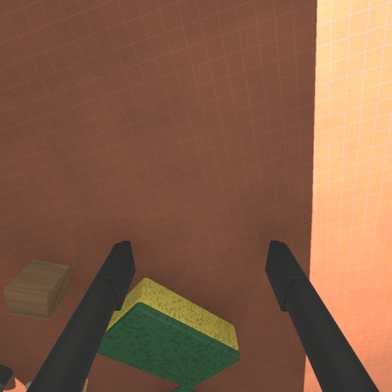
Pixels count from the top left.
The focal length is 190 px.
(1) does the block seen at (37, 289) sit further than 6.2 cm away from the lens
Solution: yes
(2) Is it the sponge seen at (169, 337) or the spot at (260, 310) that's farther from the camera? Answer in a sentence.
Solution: The spot at (260, 310) is further.
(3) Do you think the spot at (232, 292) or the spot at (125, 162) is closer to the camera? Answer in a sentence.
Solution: The spot at (125, 162) is in front.
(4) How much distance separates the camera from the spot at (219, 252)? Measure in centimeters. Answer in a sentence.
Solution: The depth is 14.4 cm.
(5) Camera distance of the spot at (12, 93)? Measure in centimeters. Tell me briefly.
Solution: Approximately 9.8 cm.
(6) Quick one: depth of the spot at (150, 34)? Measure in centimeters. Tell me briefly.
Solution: 8.8 cm, roughly.
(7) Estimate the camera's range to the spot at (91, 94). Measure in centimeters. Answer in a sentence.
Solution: The depth is 9.8 cm.
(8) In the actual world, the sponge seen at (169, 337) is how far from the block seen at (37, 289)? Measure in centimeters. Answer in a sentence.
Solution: It comes to 9.5 cm.
